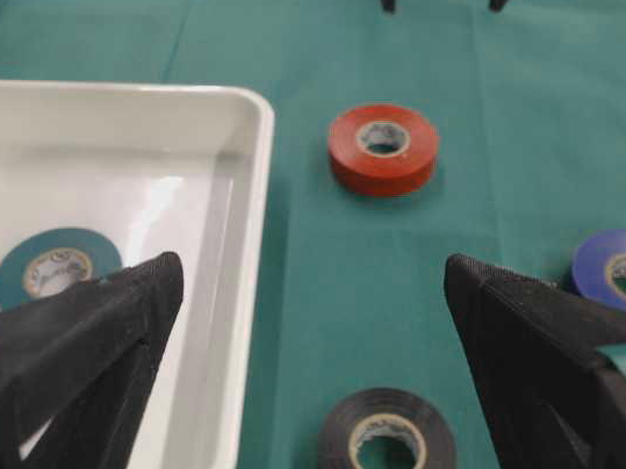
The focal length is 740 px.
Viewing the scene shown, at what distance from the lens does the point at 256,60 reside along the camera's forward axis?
591mm

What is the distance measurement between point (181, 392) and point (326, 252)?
12.8 cm

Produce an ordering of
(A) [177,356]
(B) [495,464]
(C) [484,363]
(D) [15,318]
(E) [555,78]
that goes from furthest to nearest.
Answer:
(E) [555,78], (A) [177,356], (B) [495,464], (C) [484,363], (D) [15,318]

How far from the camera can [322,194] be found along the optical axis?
0.50 m

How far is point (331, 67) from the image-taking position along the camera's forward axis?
58.7 centimetres

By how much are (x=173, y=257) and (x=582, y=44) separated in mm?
546

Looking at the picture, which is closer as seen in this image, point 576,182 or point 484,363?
point 484,363

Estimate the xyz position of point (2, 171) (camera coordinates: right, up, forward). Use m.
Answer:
(-0.212, 0.043, 0.502)

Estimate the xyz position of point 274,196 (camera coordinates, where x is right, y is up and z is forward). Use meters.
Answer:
(-0.026, 0.025, 0.493)

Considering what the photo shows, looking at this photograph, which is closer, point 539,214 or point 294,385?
point 294,385

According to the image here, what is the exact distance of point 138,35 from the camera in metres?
0.61

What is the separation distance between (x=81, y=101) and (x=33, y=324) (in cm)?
41.7

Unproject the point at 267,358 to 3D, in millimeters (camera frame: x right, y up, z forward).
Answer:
(-25, -69, 412)

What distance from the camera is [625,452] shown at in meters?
0.09

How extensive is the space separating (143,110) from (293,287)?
0.17 meters

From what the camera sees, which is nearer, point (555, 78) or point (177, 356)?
point (177, 356)

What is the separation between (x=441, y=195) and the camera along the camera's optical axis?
0.50 meters

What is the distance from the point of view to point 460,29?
24.56 inches

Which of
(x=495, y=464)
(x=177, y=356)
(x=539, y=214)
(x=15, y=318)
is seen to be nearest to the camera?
(x=15, y=318)

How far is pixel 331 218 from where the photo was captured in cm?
48.1

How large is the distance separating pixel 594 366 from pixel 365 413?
0.934ft

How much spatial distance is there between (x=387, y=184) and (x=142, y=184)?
0.16 m

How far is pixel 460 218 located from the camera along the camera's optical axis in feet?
1.58
